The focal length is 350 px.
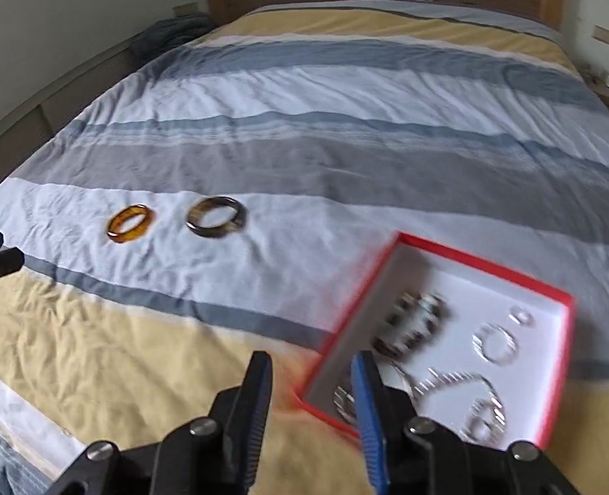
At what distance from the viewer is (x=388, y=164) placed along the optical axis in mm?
505

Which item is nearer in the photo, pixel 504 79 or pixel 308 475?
pixel 308 475

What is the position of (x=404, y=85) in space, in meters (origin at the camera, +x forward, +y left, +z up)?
(0.735, -0.232, 0.385)

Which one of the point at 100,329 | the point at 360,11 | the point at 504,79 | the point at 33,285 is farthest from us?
the point at 360,11

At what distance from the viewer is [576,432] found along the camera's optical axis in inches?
8.31

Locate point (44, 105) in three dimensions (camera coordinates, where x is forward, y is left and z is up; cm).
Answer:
(121.4, 123.6, 70.0)

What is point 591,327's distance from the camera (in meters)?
0.28

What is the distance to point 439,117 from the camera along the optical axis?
2.012 ft

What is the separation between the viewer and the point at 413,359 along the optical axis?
0.983 feet

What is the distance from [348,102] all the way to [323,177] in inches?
11.05

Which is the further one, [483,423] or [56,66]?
[56,66]

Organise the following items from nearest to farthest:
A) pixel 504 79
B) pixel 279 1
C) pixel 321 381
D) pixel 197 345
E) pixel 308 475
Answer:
pixel 308 475 → pixel 321 381 → pixel 197 345 → pixel 504 79 → pixel 279 1

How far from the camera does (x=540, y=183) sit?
44.5 cm

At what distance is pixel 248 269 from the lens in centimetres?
38.8

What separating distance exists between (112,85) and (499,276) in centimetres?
204.7

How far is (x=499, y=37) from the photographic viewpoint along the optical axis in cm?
101.7

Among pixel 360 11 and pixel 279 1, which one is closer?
pixel 360 11

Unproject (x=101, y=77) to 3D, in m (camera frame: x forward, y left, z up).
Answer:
(1.508, 1.106, 0.944)

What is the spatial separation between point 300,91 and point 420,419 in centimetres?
78.3

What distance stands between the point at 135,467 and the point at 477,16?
1.63m

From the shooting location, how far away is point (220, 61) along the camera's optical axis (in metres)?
1.07

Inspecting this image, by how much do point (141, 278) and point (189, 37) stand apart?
5.769 feet

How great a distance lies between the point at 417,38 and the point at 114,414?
136.4cm
